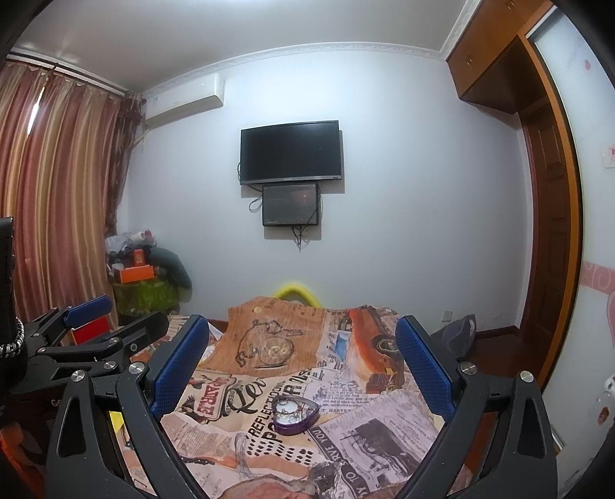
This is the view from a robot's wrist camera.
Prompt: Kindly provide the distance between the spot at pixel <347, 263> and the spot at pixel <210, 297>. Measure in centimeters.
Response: 113.6 centimeters

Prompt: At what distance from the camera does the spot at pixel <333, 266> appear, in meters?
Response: 1.677 meters

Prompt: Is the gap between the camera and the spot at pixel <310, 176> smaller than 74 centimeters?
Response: No

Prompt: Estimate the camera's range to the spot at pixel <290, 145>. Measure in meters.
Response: 1.544 meters

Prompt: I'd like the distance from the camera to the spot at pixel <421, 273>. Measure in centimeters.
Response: 157.7 centimeters

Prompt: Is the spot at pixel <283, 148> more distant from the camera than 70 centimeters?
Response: Yes

